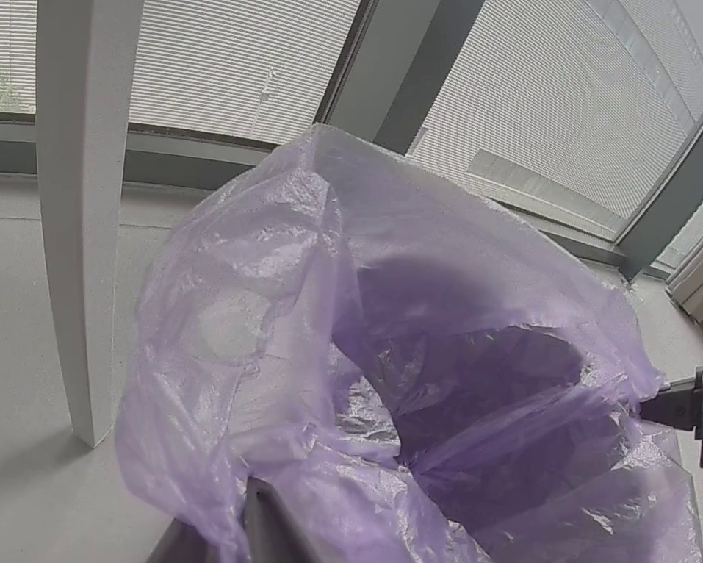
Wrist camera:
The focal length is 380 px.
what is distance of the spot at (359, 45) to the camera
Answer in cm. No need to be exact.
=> It's about 56 cm away.
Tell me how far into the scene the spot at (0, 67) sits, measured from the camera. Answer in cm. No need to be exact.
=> Its depth is about 34 cm.
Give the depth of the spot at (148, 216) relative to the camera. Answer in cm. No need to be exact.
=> I'd say 48 cm.
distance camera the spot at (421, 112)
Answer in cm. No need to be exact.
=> That's 53 cm.
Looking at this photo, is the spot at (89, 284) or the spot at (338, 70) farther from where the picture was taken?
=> The spot at (338, 70) is more distant.
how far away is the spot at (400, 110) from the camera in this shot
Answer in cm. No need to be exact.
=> The camera is 52 cm from the spot at (400, 110).
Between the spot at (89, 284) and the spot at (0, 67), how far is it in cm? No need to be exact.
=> Just about 53 cm.
